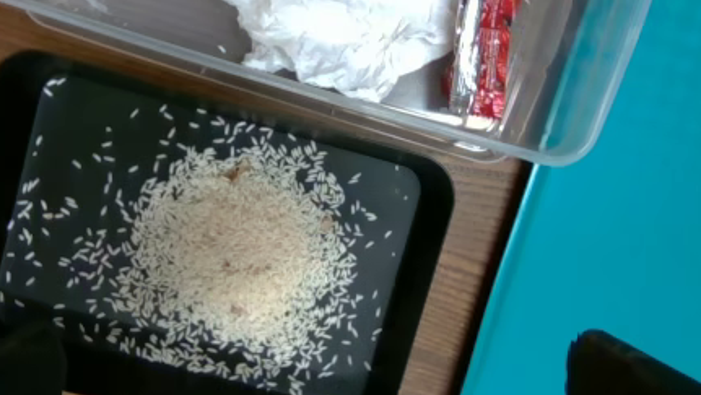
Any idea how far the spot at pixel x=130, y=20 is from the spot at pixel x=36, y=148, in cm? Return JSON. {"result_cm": 10.0}
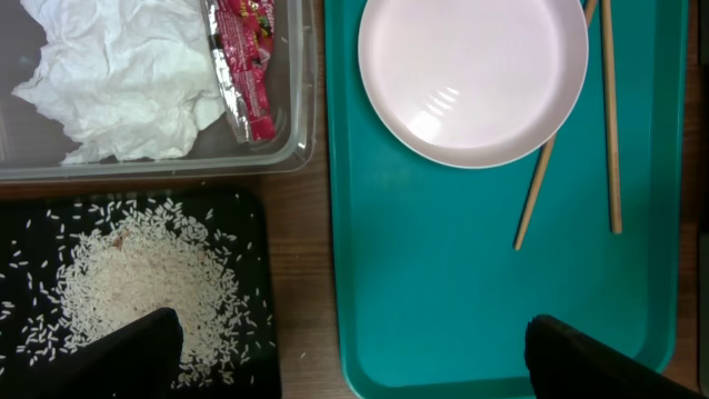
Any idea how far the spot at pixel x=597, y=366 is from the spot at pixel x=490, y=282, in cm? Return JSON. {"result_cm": 26.6}
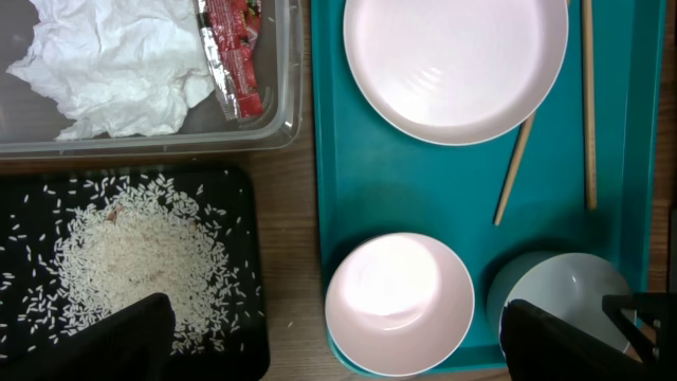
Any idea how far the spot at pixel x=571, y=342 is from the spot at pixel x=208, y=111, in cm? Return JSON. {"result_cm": 28.1}
